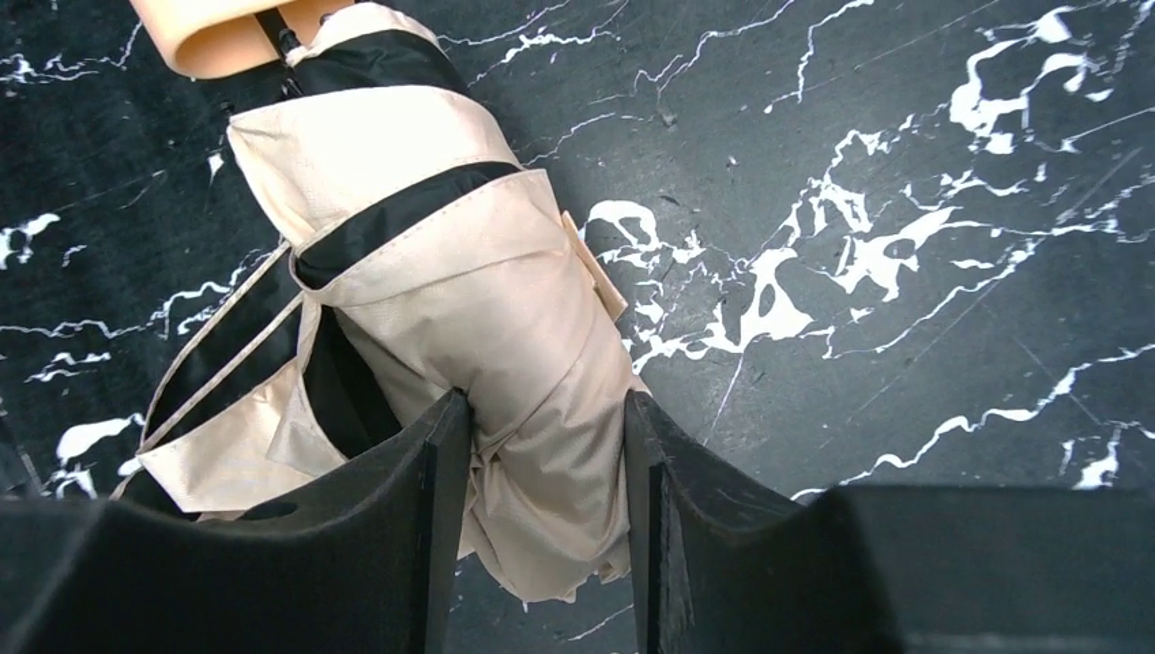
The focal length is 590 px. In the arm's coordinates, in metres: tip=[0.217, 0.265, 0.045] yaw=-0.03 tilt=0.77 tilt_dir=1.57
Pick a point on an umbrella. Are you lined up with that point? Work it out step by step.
Umbrella: pixel (431, 289)
Where the gripper would land if it went straight down: (547, 402)
Offset right in the image ≈ -0.024 m
Offset up in the image ≈ 0.029 m
Image right, in the arm's axes = (cos(yaw), sin(yaw)) = (cos(-0.03), sin(-0.03)) = (1.000, -0.030)
Image up, in the arm's axes = (-sin(yaw), cos(yaw)) = (0.030, 1.000)
Move = offset right · image right + offset up · image up = -0.024 · (1.000, -0.030) + 0.029 · (0.030, 1.000) = (-0.023, 0.030) m
New position = tip + move = (0.217, 0.265) + (-0.023, 0.030) = (0.194, 0.295) m
Distance to move = √((-0.023)² + 0.030²) = 0.038 m
Lined up (within 0.02 m)? 0.038 ≥ 0.02, so no
